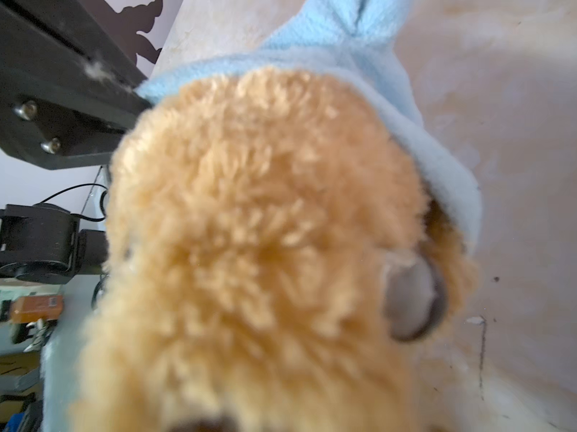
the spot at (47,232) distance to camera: 26.0 centimetres.
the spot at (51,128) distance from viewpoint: 8.8 centimetres.
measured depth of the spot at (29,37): 6.3 centimetres.
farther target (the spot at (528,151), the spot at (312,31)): The spot at (528,151).
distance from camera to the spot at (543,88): 13.1 centimetres.
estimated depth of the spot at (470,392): 13.1 centimetres.
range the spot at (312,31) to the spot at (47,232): 35.5 centimetres.
